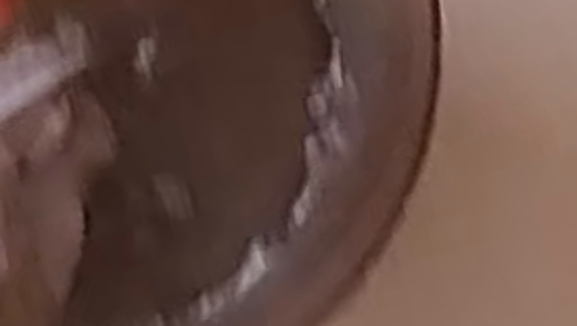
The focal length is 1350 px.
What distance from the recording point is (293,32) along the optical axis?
472 millimetres

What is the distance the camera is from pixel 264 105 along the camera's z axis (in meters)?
0.470

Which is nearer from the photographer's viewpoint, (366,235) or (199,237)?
(366,235)

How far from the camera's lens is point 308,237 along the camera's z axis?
0.424 m

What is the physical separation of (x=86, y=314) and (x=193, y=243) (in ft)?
0.141

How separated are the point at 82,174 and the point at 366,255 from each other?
10.7 centimetres

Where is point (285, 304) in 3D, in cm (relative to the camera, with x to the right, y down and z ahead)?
(-0.1, 4.2, 40.9)

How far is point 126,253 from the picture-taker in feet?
1.490

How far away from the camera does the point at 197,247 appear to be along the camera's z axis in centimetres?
46.0

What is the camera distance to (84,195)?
45.4 cm

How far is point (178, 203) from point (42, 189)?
0.046m

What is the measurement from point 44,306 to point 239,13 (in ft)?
0.394

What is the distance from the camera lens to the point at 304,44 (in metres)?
0.473

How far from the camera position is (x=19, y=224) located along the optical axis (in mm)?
445

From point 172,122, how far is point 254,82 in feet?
0.104

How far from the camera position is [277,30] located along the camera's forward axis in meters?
0.471

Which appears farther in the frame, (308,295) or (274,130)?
(274,130)

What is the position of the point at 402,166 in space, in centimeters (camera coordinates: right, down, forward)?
(3.4, 0.1, 41.3)

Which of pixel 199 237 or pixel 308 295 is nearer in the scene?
pixel 308 295

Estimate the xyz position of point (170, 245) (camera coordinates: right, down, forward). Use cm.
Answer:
(-4.0, 2.8, 45.8)

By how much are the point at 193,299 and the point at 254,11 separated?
0.102m
